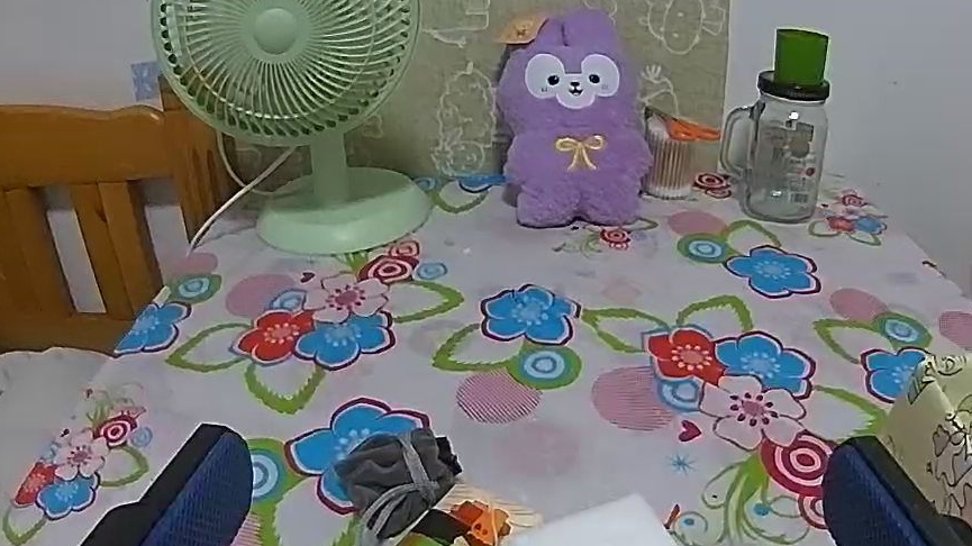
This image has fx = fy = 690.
Measured from the camera, the purple plush toy is 65.4 centimeters away.
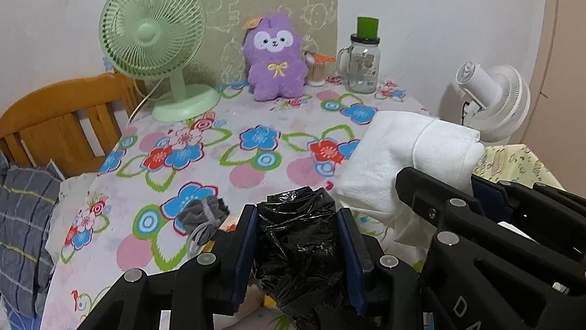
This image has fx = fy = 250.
Measured from the camera, the purple plush toy is 54.7 centimeters away.
